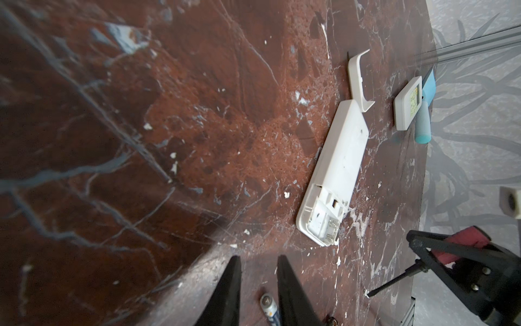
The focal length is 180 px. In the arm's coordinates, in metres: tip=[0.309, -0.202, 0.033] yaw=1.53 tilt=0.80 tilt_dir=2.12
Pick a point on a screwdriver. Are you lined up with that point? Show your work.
Screwdriver: pixel (471, 237)
Spot straight below the gripper: (231, 249)
Gap right in the picture ≈ 0.283 m
Gap up in the picture ≈ -0.043 m (as if seen from straight overhead; perspective puts the point's pixel above the landing spot)
Picture right, in the arm's axes = (cos(yaw), sin(yaw)) = (cos(1.53), sin(1.53)) = (0.041, 0.999)
Picture up, in the arm's axes = (-sin(yaw), cos(yaw)) = (-0.999, 0.041)
Move = gap right * picture right + gap up * picture up = 0.283 * (0.041, 0.999) + (-0.043) * (-0.999, 0.041) = (0.055, 0.281) m
New position = tip + move = (0.309, -0.202) + (0.055, 0.281) = (0.364, 0.079) m
Length of the move = sqrt(0.055^2 + 0.281^2) = 0.286 m
Lined up (within 0.02 m)? 0.286 >= 0.02, so no
